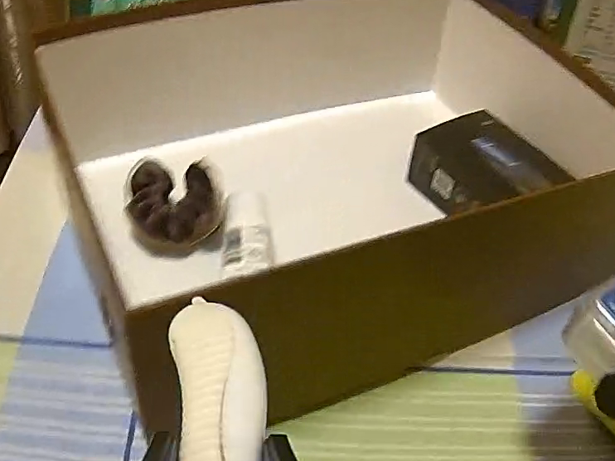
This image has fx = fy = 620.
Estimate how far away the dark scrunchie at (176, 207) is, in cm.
36.8
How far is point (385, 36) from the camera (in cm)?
44.3
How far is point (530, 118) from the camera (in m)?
0.40
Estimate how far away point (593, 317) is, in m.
0.20
